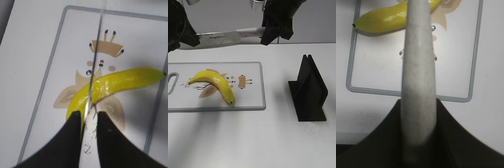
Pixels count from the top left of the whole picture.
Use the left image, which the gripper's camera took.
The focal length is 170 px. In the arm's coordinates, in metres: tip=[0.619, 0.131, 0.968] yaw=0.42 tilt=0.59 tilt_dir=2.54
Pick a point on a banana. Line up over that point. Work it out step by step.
Banana: at (123, 80)
Spot straight below the gripper: (124, 112)
Offset right in the picture ≈ 0.004 m
Offset up in the picture ≈ 0.051 m
Picture right, in the arm's axes = (cos(yaw), sin(yaw)) = (cos(0.42), sin(0.42)) = (0.913, 0.408)
Picture up, in the arm's axes = (-sin(yaw), cos(yaw)) = (-0.408, 0.913)
Move = offset right · picture right + offset up · picture up = 0.004 · (0.913, 0.408) + 0.051 · (-0.408, 0.913) = (-0.017, 0.048) m
Target = tip + move = (0.619, 0.131) + (-0.017, 0.048) = (0.602, 0.179) m
Distance to move = √((-0.017)² + 0.048²) = 0.051 m
Already lined up (within 0.02 m)? 0.051 ≥ 0.02, so no
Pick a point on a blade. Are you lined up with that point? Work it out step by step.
Blade: at (97, 46)
Spot straight below the gripper: (124, 112)
Offset right in the picture ≈ -0.046 m
Offset up in the picture ≈ 0.122 m
Picture right, in the arm's axes = (cos(yaw), sin(yaw)) = (cos(0.42), sin(0.42)) = (0.913, 0.408)
Picture up, in the arm's axes = (-sin(yaw), cos(yaw)) = (-0.408, 0.913)
Move = offset right · picture right + offset up · picture up = -0.046 · (0.913, 0.408) + 0.122 · (-0.408, 0.913) = (-0.092, 0.093) m
Target = tip + move = (0.619, 0.131) + (-0.092, 0.093) = (0.527, 0.224) m
Distance to move = √((-0.092)² + 0.093²) = 0.131 m
Lined up (within 0.02 m)? 0.131 ≥ 0.02, so no
